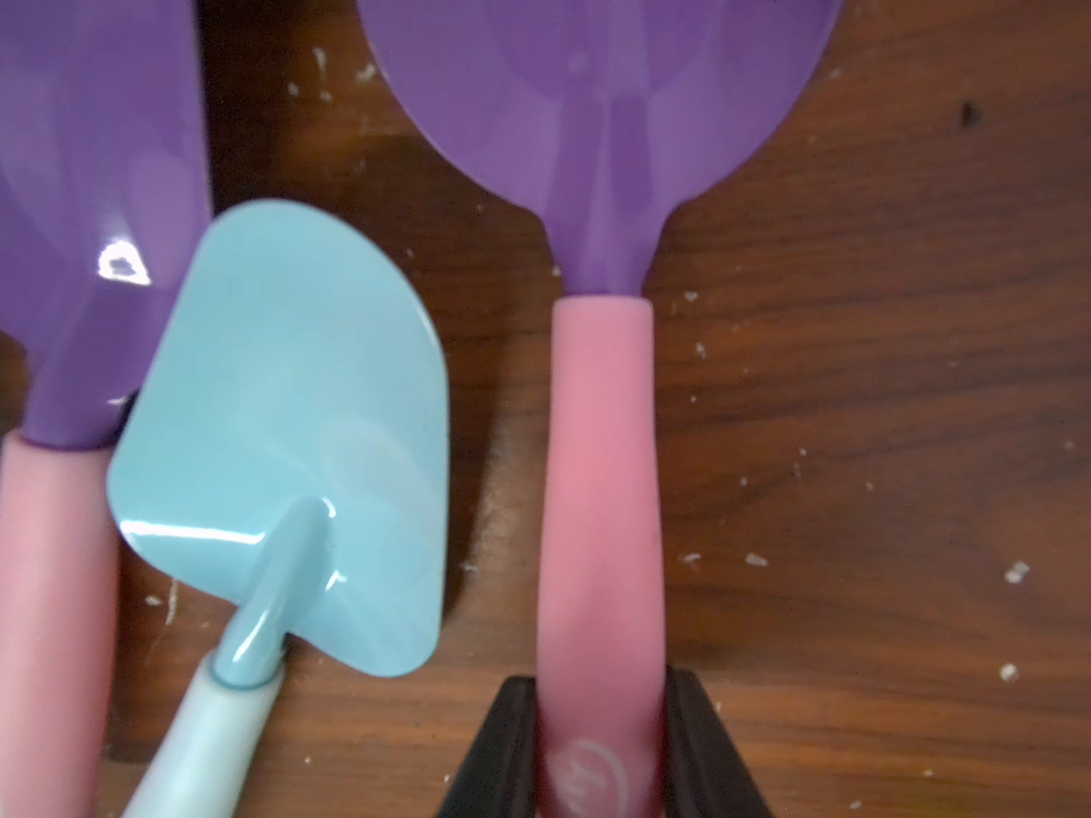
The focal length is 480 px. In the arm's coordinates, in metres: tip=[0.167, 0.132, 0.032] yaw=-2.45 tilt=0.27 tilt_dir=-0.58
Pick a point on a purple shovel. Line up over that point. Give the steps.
Purple shovel: at (44, 168)
Going straight down, the gripper lands at: (604, 708)
Gap right in the picture ≈ -0.103 m
Gap up in the picture ≈ 0.094 m
Picture right, in the arm's axes = (cos(yaw), sin(yaw)) = (cos(-2.45), sin(-2.45)) = (-0.770, -0.638)
Picture up, in the arm's axes = (-sin(yaw), cos(yaw)) = (0.638, -0.770)
Move = gap right * picture right + gap up * picture up = -0.103 * (-0.770, -0.638) + 0.094 * (0.638, -0.770) = (0.139, -0.007) m
New position = tip + move = (0.167, 0.132) + (0.139, -0.007) = (0.306, 0.125) m
Length of the move = sqrt(0.139^2 + (-0.007)^2) = 0.139 m
Lined up to begin with (within 0.02 m)? 0.139 >= 0.02, so no
